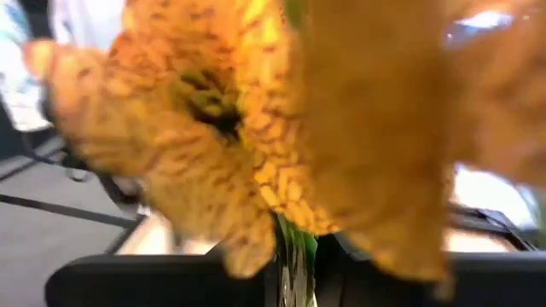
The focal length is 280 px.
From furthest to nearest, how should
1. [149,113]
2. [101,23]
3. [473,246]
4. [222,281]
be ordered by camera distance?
[101,23], [473,246], [149,113], [222,281]

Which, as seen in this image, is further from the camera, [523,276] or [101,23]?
[101,23]

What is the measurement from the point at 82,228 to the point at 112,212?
17.6 cm

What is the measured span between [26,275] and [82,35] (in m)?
2.330

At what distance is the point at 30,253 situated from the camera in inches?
53.75

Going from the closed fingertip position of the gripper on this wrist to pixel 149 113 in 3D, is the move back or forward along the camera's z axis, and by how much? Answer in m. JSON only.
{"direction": "back", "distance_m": 0.048}

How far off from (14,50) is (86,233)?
138.7 centimetres

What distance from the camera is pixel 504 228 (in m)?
0.571

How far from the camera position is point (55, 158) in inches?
84.98

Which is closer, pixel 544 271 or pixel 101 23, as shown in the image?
pixel 544 271

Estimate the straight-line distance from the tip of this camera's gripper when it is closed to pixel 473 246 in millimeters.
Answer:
610

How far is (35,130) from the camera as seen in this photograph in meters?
2.131

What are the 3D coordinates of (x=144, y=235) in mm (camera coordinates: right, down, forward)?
(-221, 148, 480)

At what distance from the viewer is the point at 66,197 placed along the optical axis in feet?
5.808

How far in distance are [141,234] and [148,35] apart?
0.497 meters

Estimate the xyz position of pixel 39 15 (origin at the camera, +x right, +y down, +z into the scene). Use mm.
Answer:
(-1768, -1030, 2091)

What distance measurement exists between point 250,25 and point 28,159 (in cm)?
274.8

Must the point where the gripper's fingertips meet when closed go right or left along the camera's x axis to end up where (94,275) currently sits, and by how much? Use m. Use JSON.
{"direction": "left", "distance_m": 0.032}

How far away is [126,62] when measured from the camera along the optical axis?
0.201ft

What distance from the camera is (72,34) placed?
2.592m

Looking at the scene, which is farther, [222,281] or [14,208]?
[14,208]

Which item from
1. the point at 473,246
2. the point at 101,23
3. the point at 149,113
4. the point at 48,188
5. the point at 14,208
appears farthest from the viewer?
the point at 101,23

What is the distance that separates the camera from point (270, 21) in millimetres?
60

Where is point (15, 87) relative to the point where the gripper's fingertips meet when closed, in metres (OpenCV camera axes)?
(-1.792, -0.460, 1.800)

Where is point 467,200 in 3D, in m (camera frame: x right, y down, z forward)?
(0.475, 0.121, 0.666)

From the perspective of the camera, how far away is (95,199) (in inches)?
70.22

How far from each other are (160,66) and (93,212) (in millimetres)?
1964
